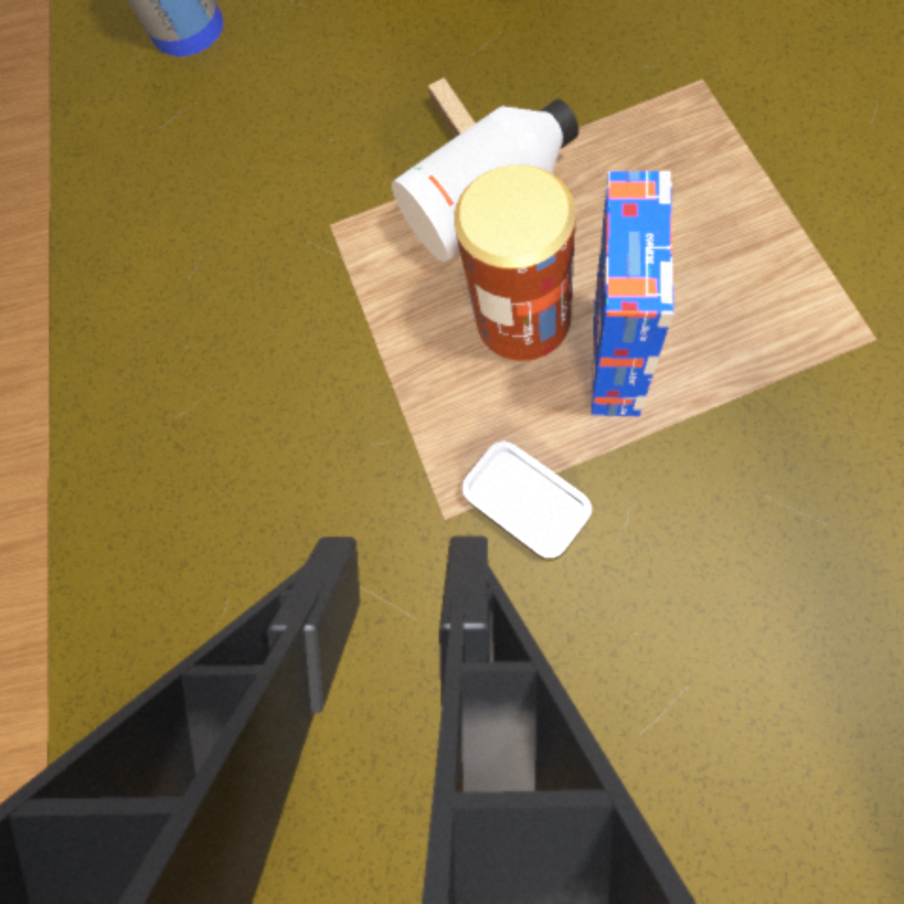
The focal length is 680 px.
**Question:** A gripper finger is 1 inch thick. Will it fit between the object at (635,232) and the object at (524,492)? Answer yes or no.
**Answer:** yes

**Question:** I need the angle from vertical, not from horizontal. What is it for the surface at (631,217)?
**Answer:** 90 deg

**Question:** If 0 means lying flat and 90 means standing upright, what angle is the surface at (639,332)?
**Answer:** 90 deg

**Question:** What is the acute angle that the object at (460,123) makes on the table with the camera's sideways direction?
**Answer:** 63 deg

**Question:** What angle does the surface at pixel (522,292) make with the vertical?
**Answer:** 0 deg

